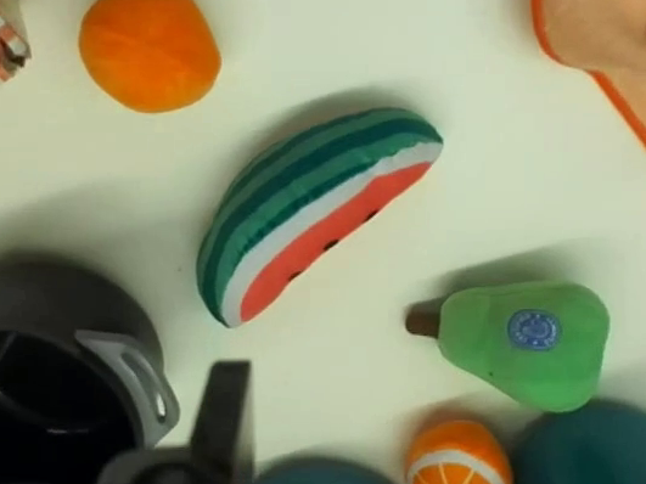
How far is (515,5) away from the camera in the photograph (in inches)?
15.83

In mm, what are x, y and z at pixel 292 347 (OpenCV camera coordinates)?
(-16, 56, 467)

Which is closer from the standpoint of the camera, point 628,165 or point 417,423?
point 628,165

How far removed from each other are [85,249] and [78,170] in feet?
0.135

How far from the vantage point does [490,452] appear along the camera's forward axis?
47.1 centimetres

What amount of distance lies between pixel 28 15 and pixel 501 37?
21.0 centimetres

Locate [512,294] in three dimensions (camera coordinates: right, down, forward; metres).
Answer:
(0.092, 0.026, 0.431)

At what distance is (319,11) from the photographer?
39.9 cm

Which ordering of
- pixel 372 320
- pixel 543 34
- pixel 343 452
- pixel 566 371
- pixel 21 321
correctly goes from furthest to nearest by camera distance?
pixel 343 452 > pixel 372 320 > pixel 566 371 > pixel 543 34 > pixel 21 321

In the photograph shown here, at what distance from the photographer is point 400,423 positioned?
1.607 ft

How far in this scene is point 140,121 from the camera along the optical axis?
1.362 feet

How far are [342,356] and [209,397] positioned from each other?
1.099 ft

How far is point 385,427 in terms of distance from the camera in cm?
49.1

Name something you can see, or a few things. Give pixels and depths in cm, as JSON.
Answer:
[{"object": "green pear toy", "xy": [531, 341], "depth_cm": 41.4}, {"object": "black pot", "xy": [54, 302], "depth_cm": 38.8}, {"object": "orange slice toy", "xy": [459, 473], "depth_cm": 46.9}, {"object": "watermelon plushie", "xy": [323, 204], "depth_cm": 38.4}, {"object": "orange ball", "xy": [150, 43], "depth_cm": 35.8}]

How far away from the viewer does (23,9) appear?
0.393m

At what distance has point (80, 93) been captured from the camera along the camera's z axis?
40.8cm

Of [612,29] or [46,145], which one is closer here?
[612,29]

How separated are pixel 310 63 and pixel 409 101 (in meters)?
0.049
